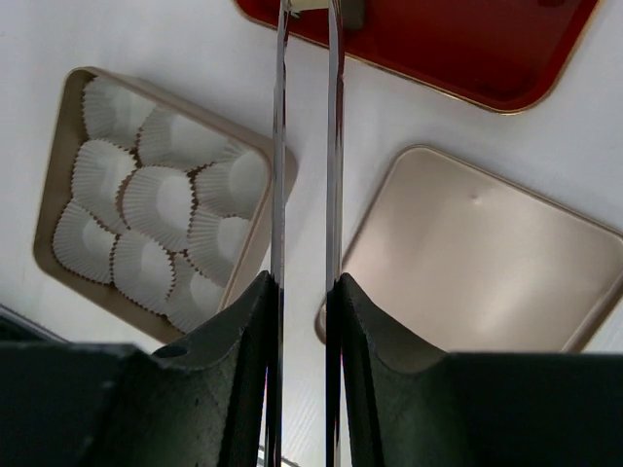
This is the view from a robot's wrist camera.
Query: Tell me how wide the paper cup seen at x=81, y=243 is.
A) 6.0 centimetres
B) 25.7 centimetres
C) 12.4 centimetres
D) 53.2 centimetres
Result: A)
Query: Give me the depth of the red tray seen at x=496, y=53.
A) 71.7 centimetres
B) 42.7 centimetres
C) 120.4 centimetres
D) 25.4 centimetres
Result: D)
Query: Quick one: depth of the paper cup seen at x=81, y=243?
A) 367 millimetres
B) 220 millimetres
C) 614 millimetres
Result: A)
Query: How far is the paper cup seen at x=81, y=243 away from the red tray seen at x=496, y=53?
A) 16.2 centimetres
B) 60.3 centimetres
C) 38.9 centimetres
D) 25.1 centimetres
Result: C)
